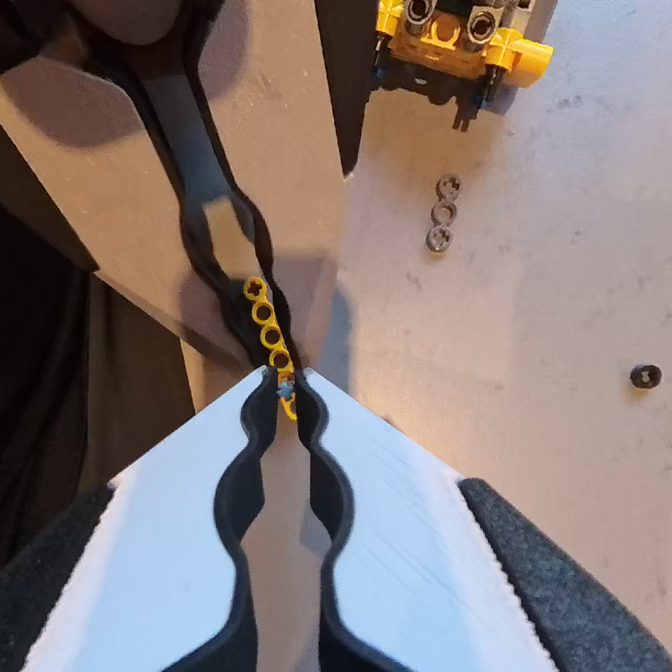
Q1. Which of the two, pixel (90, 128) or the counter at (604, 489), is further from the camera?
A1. the counter at (604, 489)

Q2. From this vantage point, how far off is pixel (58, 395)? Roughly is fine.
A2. 25 cm

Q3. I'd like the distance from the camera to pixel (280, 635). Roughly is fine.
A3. 17 cm

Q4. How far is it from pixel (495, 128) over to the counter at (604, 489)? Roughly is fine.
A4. 12 cm

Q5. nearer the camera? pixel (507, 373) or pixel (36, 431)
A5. pixel (507, 373)

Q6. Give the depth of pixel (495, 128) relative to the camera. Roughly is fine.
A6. 20 cm

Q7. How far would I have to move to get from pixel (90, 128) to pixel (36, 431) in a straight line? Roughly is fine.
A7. 18 cm

